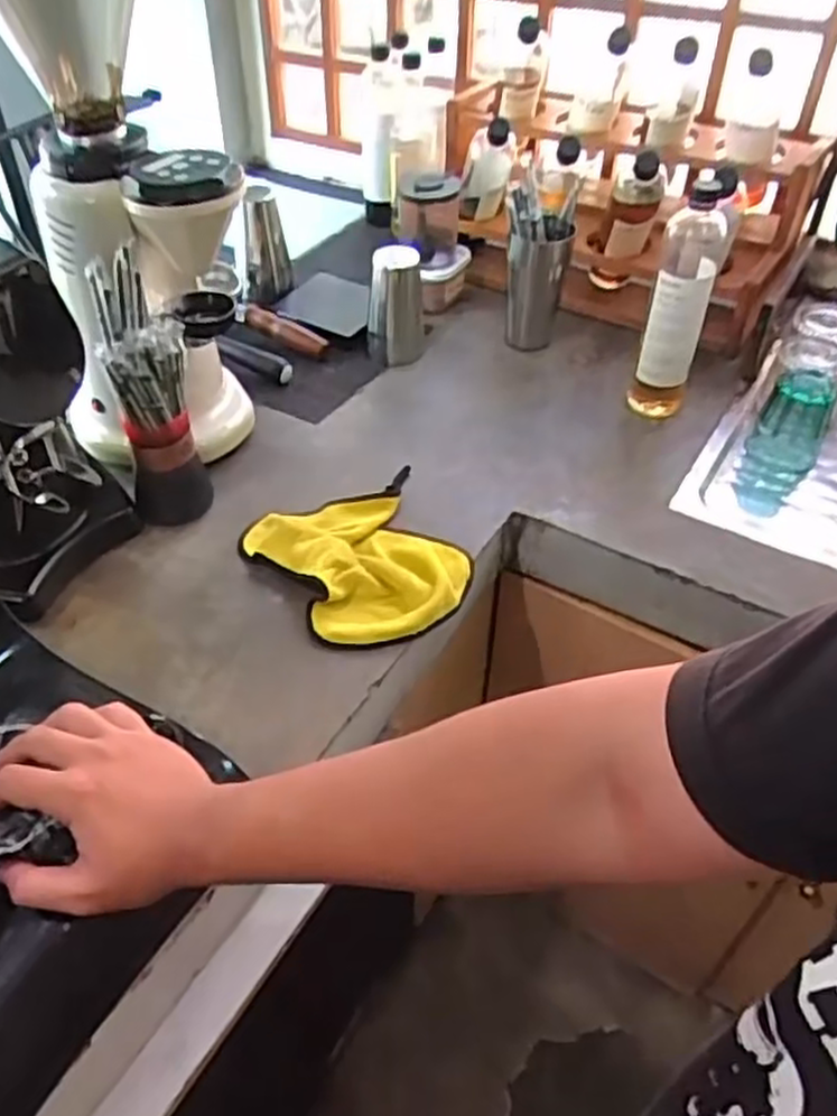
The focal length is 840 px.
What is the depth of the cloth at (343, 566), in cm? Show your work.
Endpoints: (262, 565), (407, 466)
Physical span ≈ 18.4 cm
Apparent span = √((407 - 262)² + (565 - 466)²) = 176 px
Distance = focal length · physical span / apparent span = 840 · 18.4 / 176 = 87.8 cm
